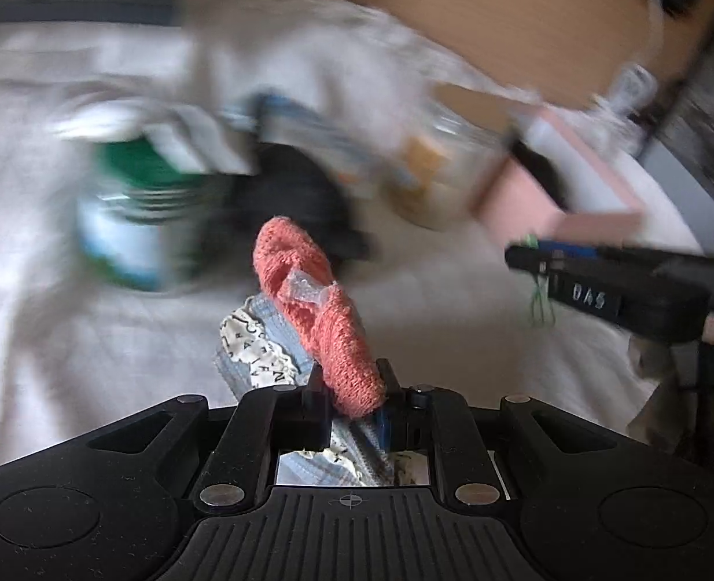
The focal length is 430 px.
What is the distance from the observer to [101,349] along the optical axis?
7.88 inches

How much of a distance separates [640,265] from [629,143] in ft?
1.471

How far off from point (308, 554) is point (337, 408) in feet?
0.197

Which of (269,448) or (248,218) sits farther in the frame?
(248,218)

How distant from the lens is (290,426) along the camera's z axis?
96 mm

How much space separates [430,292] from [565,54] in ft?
1.409

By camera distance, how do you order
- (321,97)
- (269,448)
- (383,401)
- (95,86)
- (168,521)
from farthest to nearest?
(321,97)
(95,86)
(383,401)
(269,448)
(168,521)

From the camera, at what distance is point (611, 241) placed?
40.2cm

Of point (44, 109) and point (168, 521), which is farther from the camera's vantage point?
point (44, 109)

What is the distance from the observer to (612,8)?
421 millimetres

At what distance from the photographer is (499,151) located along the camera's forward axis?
0.307 metres

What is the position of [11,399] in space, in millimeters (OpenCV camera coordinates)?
(-171, 57, 161)

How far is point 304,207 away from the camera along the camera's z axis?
206 millimetres

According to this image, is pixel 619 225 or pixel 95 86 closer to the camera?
pixel 95 86

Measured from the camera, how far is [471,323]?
304mm

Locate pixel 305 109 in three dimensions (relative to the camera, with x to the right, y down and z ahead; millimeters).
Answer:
(-45, -160, 362)

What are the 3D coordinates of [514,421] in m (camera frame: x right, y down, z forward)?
(0.033, 0.028, 0.086)

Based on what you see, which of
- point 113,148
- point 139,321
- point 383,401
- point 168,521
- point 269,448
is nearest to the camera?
point 168,521

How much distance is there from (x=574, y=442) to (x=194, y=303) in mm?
212

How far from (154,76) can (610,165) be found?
62.3 cm

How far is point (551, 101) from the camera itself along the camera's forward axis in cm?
54.0

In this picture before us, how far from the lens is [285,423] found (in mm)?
96
